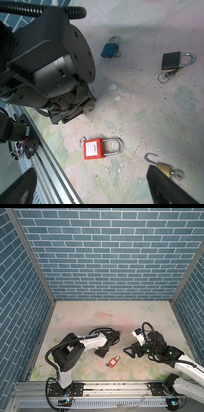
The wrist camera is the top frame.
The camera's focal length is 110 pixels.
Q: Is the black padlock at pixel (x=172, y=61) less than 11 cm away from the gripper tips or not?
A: no
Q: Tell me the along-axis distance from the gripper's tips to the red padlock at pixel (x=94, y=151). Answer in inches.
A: 4.8 in
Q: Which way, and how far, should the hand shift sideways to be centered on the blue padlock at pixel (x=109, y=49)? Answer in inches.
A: right 2.2 in
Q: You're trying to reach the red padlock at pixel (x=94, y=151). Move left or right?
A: right
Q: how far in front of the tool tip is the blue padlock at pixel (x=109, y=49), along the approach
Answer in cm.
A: 29.2 cm
